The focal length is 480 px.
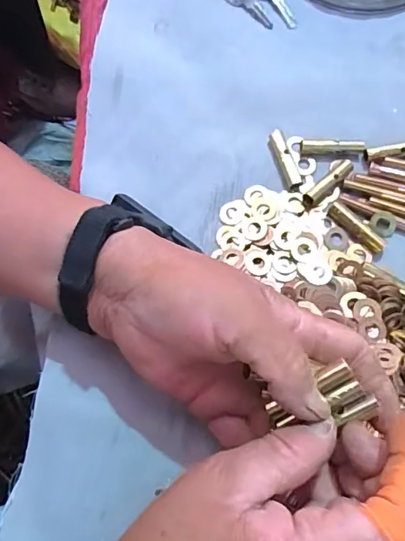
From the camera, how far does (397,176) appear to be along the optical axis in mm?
334

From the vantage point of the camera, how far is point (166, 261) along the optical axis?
0.23 m

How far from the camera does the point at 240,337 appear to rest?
209 mm

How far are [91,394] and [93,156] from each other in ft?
0.54

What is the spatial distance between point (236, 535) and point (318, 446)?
53 mm

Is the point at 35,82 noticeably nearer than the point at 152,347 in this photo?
No

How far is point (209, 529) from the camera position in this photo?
179 mm

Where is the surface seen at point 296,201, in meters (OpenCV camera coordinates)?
(0.063, -0.047, 0.329)

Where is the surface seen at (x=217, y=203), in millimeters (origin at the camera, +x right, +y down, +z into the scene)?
(10, -46, 332)

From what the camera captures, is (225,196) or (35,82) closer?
(225,196)

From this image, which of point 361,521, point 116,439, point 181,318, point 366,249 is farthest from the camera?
point 366,249

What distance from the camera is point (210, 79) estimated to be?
354 mm

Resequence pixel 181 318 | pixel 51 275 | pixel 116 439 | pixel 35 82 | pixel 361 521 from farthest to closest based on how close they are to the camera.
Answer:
pixel 35 82 > pixel 116 439 > pixel 51 275 > pixel 181 318 > pixel 361 521

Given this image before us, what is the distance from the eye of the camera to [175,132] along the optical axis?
0.34m

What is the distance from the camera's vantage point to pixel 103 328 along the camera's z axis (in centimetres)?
25.8

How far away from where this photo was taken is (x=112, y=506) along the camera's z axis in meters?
0.27

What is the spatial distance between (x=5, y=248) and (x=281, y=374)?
0.560 feet

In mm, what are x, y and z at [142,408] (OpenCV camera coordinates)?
(-36, 83, 289)

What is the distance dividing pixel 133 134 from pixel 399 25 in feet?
0.74

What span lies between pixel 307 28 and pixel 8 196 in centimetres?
26.3

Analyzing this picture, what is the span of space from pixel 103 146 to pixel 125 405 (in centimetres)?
17.8

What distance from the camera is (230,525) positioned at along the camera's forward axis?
17.9cm
